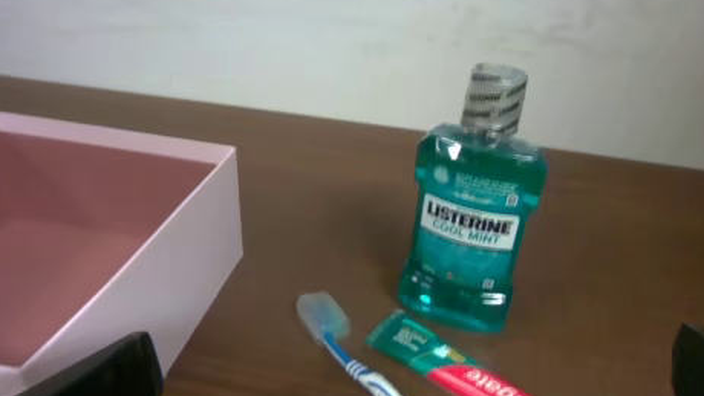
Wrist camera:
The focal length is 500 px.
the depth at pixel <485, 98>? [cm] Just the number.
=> 25.6
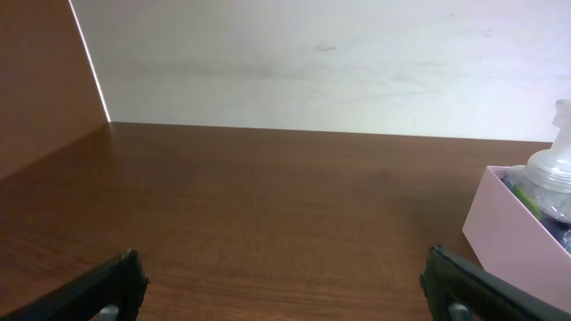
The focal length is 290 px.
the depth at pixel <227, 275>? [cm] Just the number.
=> 30.3
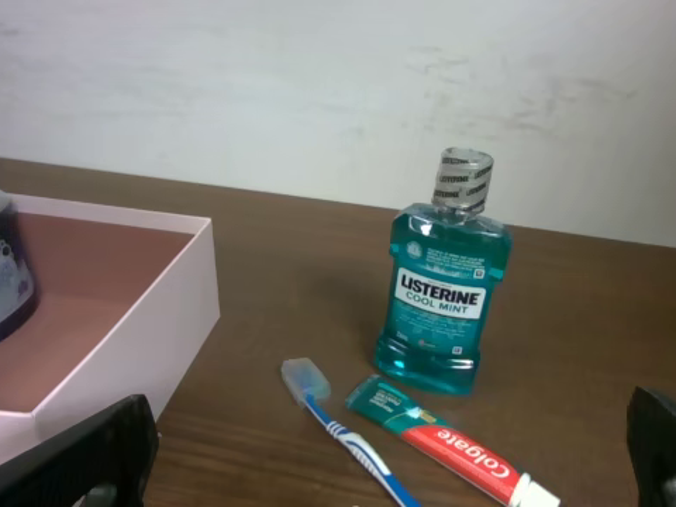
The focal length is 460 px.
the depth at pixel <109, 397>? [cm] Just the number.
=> 24.0
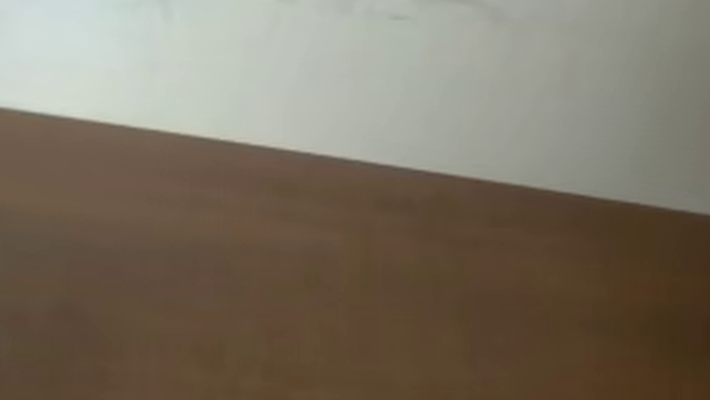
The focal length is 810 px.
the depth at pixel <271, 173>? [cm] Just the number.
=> 58.8
